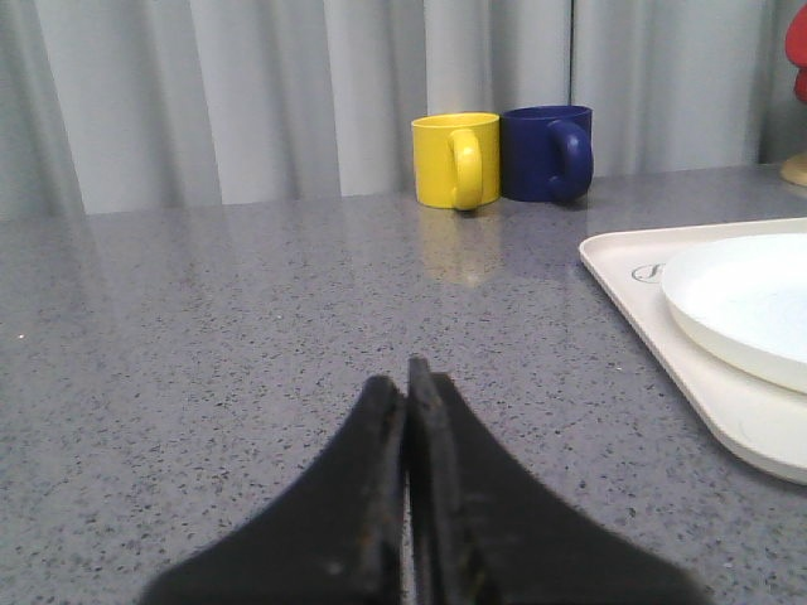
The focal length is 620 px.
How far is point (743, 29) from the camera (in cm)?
63.0
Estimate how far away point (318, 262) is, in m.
0.499
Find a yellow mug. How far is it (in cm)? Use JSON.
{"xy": [455, 145], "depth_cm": 57.6}
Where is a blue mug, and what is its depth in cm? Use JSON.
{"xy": [547, 158], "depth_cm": 59.2}
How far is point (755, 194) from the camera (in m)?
0.578
